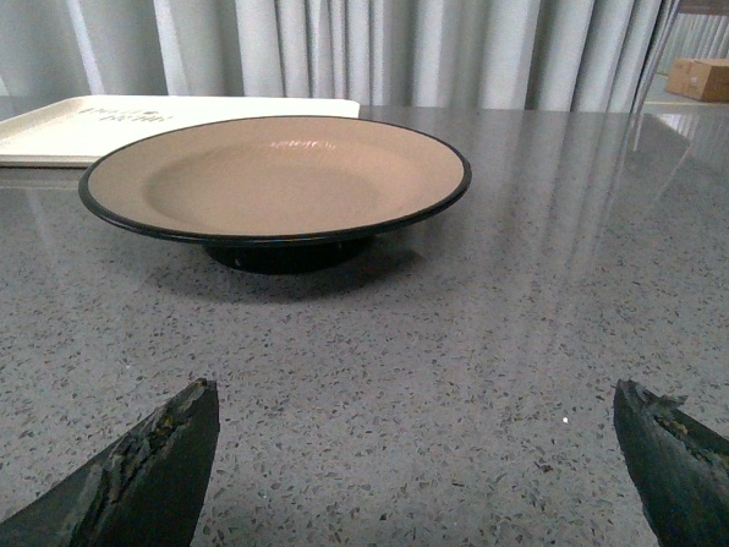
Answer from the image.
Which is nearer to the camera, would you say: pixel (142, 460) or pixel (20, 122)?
pixel (142, 460)
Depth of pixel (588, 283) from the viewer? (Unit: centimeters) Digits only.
27.3
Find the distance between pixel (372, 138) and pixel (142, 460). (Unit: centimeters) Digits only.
33.0
